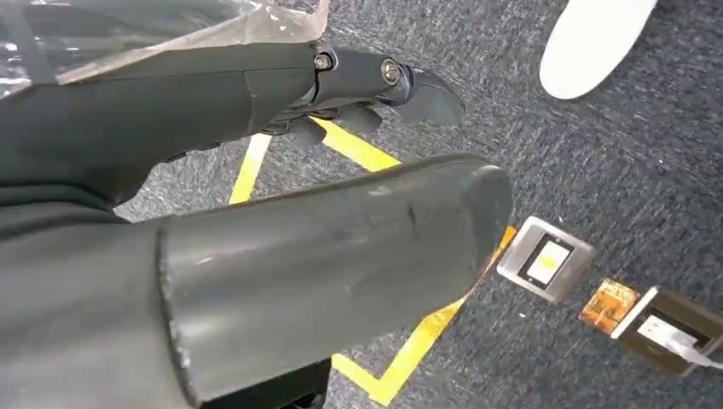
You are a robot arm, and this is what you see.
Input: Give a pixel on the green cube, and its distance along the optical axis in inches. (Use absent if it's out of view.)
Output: absent
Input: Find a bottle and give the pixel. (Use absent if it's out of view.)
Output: absent
